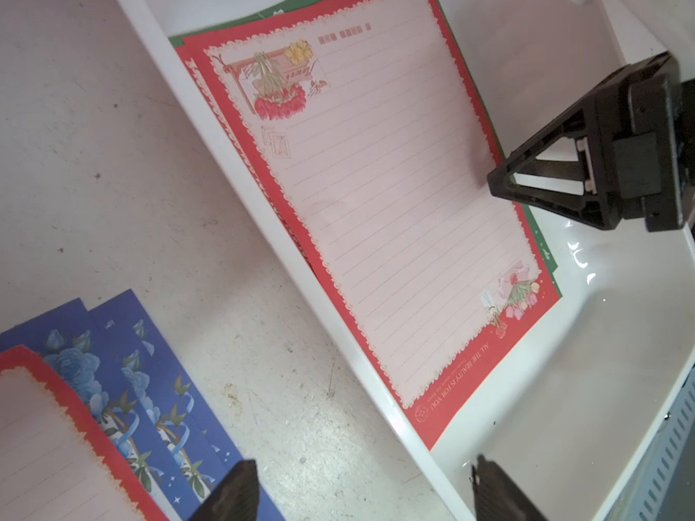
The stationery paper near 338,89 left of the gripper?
yep

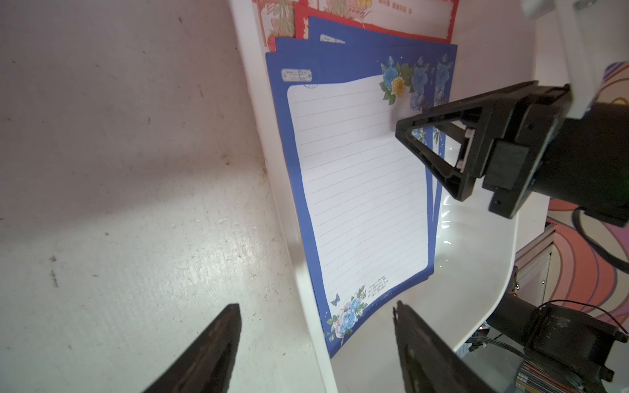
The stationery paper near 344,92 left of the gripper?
nope

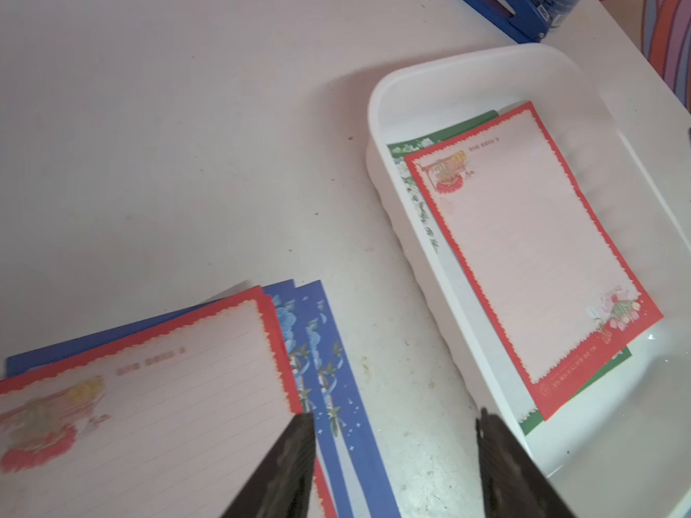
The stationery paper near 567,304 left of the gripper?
nope

